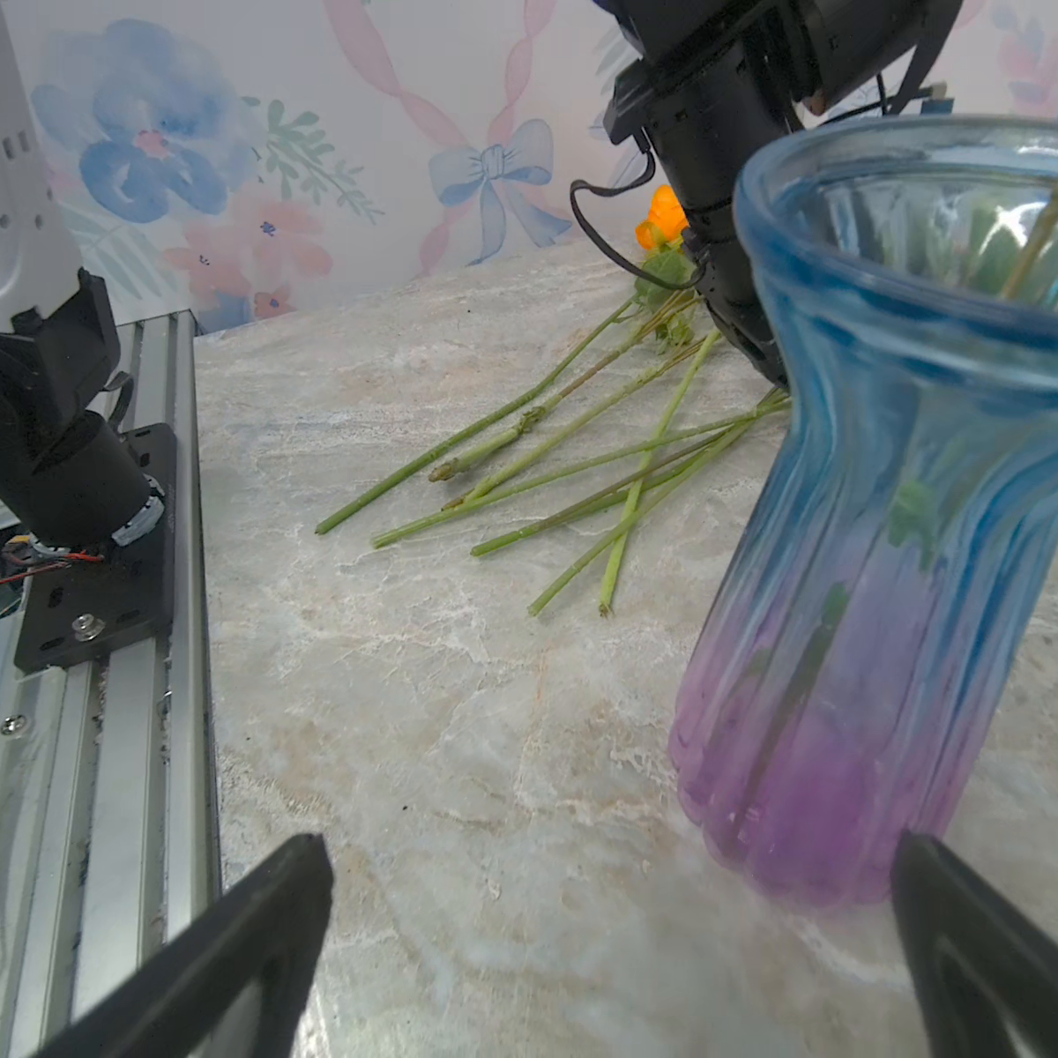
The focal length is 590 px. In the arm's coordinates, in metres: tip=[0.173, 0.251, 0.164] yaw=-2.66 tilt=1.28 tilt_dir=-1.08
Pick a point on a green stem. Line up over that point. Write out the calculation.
Green stem: at (383, 487)
Where the gripper would land: (615, 1044)
Gap right in the picture ≈ -0.152 m
Gap up in the picture ≈ 0.275 m
Picture right, in the arm's axes = (cos(yaw), sin(yaw)) = (cos(-2.66), sin(-2.66)) = (-0.886, -0.463)
Picture up, in the arm's axes = (-sin(yaw), cos(yaw)) = (0.463, -0.886)
Move = gap right × picture right + gap up × picture up = -0.152 × (-0.886, -0.463) + 0.275 × (0.463, -0.886) = (0.262, -0.173) m
Target = tip + move = (0.173, 0.251) + (0.262, -0.173) = (0.435, 0.078) m
Length of the move = √(0.262² + (-0.173)²) = 0.314 m
Lined up already (within 0.02 m)? 0.314 ≥ 0.02, so no
